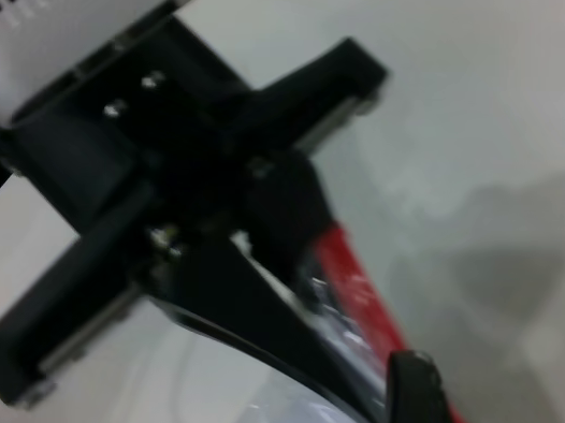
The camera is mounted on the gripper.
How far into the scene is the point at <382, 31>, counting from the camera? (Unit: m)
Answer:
0.381 meters or so.
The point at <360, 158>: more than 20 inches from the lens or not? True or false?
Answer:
false
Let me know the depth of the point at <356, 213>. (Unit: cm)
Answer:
That's 32.1 centimeters.
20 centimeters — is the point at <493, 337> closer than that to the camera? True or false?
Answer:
false
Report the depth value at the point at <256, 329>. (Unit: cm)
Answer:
Close to 15.4 centimeters.
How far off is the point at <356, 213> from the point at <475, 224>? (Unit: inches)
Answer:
Around 2.5 inches, point to point.
